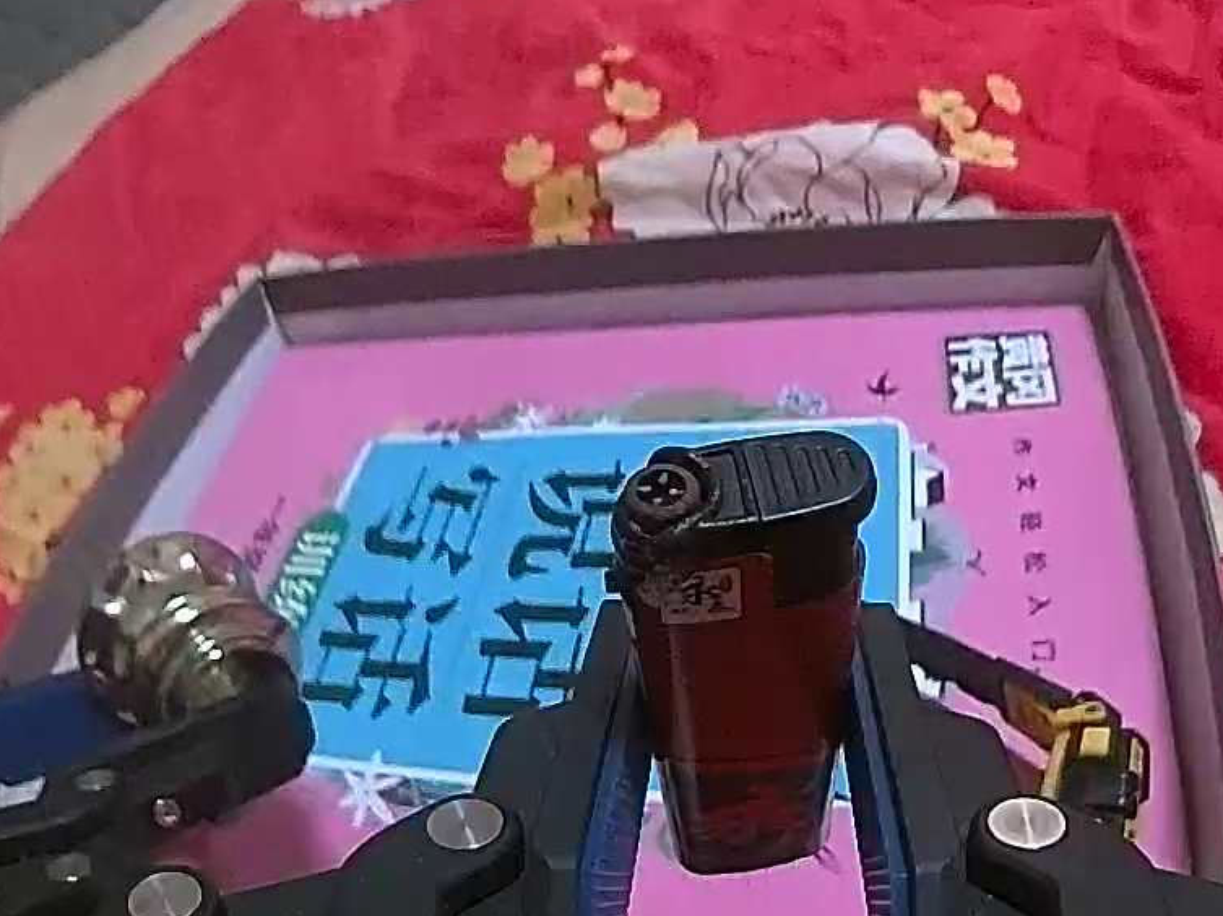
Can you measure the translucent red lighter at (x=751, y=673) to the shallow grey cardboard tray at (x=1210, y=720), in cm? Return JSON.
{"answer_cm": 12.4}
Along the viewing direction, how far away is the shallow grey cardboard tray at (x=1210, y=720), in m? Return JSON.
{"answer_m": 0.175}
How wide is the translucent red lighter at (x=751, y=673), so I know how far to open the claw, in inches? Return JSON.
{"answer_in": 0.9}
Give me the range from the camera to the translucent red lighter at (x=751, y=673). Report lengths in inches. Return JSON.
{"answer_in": 3.9}
